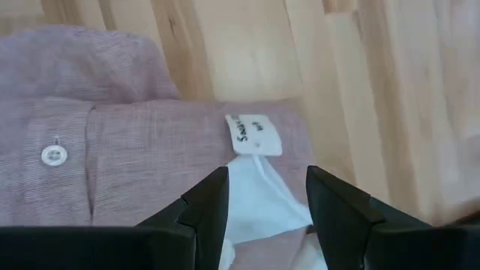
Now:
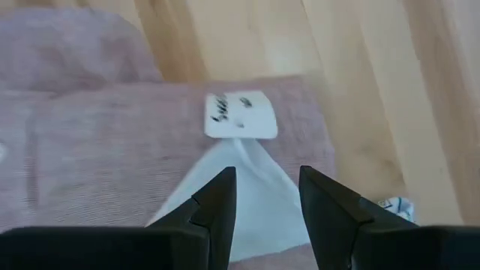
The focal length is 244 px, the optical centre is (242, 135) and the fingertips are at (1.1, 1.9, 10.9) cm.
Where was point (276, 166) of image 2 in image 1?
[277, 176]
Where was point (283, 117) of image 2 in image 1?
[282, 138]
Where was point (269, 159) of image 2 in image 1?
[272, 170]
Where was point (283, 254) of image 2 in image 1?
[271, 238]
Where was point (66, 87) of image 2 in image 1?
[103, 99]
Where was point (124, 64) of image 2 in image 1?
[149, 82]
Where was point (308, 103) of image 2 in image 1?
[298, 127]
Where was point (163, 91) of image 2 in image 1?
[188, 110]
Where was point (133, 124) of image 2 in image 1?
[169, 136]
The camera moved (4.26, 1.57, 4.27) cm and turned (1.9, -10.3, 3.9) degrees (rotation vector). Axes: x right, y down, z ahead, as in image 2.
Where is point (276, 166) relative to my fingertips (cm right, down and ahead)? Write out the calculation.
Same point in image 1: (277, 176)
Lens distortion: small
Without the rotation = (277, 176) rotated by (-1.9, 10.3, -3.9) degrees = (327, 182)
Shift in x = 327 - 276 = 51 px
Pixels from centre = 327 - 242 = 85 px
Depth = (focal length * move right - pixels from centre * move ahead) / shift = (244 * 4.26 - 85 * 4.27) / 51 = (1039.44 - 362.95) / 51 = 676.49 / 51 = 13.3 cm
Right of the camera = (x - centre x) * depth / focal length = (276 - 242) * 13.3 / 244 = 1.9 cm
Down from the camera = (y - centre y) * depth / focal length = (166 - 135) * 13.3 / 244 = 1.7 cm
Offset = (right, down, depth) - fingertips = (1.9, 1.7, 13.3) - (1.1, 1.9, 10.9) = (0.8, -0.2, 2.4) cm
Is that point where the fingertips would close? no
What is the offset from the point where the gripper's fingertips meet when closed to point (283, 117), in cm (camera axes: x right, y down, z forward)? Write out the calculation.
Same point in image 1: (282, 138)
Lens distortion: small
Without the rotation = (282, 138) rotated by (-1.9, 10.3, -3.9) degrees = (329, 142)
Shift in x = 329 - 283 = 46 px
Pixels from centre = 329 - 242 = 87 px
Depth = (focal length * move right - pixels from centre * move ahead) / shift = (244 * 4.26 - 87 * 4.27) / 46 = (1039.44 - 371.49) / 46 = 667.95 / 46 = 14.5 cm
Right of the camera = (x - centre x) * depth / focal length = (283 - 242) * 14.5 / 244 = 2.4 cm
Down from the camera = (y - centre y) * depth / focal length = (117 - 135) * 14.5 / 244 = -1.1 cm
Offset = (right, down, depth) - fingertips = (2.4, -1.1, 14.5) - (1.1, 1.9, 10.9) = (1.3, -3.0, 3.6) cm
Is that point where the fingertips would close? no
